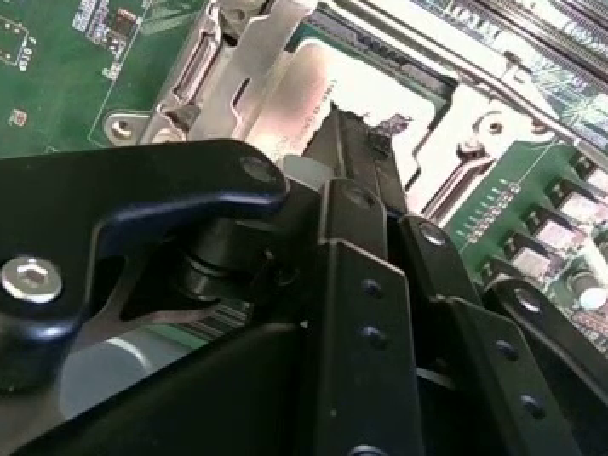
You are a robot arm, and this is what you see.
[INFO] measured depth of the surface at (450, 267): 11.3 centimetres.
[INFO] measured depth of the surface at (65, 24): 16.2 centimetres.
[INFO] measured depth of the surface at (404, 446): 7.0 centimetres.
